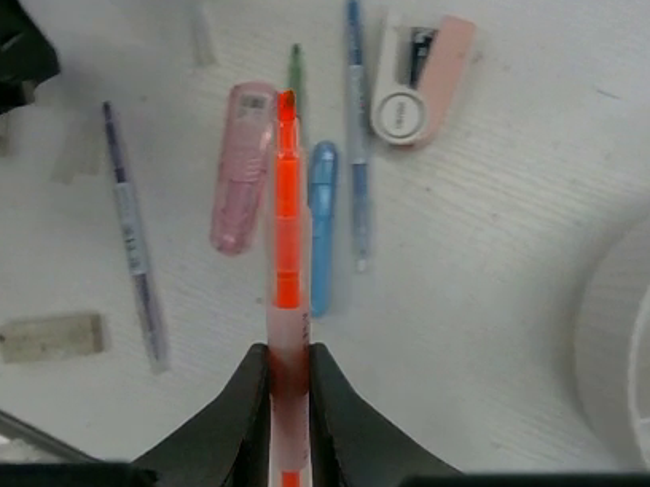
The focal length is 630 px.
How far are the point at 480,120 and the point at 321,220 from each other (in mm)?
93

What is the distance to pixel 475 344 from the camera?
1.009ft

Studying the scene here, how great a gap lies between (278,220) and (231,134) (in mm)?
188

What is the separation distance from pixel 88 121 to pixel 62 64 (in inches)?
1.37

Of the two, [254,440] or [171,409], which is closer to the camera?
[254,440]

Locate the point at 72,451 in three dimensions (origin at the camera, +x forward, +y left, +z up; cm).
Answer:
(32.4, 13.5, -11.1)

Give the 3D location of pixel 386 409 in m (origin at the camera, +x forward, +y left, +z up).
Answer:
(0.311, -0.030, -0.083)

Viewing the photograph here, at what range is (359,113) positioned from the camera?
0.312m

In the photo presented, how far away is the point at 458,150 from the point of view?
1.022 feet

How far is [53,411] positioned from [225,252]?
5.11 inches

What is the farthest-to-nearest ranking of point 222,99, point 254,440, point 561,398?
point 222,99, point 561,398, point 254,440

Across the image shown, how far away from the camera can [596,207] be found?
305 mm

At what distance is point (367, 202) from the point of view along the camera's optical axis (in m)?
0.314

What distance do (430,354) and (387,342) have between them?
0.85 inches

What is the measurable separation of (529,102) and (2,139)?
27.3 cm

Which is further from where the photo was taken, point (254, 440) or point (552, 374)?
point (552, 374)

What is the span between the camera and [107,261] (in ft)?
1.073

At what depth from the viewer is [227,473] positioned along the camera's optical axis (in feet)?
0.243

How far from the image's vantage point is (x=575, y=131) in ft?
1.006

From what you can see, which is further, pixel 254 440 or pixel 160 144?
pixel 160 144

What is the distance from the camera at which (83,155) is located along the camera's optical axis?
1.083ft

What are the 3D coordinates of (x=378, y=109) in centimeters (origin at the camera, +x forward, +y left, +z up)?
(29.0, -2.4, 6.1)

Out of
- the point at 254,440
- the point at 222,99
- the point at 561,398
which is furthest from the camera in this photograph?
the point at 222,99
